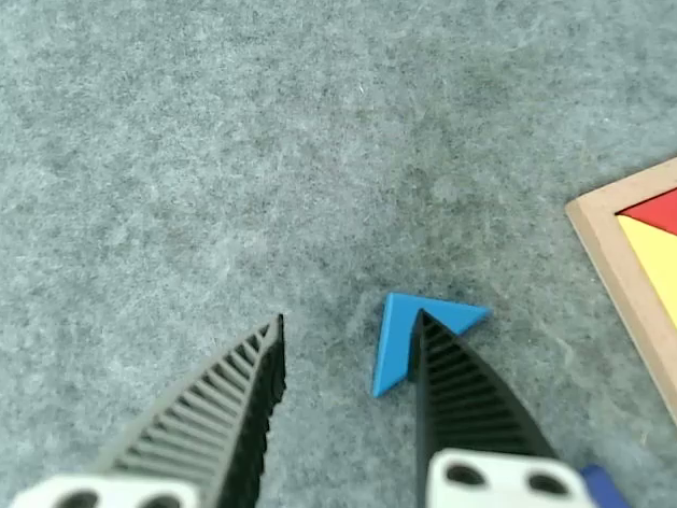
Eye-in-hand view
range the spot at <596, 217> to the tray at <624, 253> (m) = 0.015
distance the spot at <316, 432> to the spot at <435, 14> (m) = 0.163
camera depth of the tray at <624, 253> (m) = 0.164
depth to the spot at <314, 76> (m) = 0.189
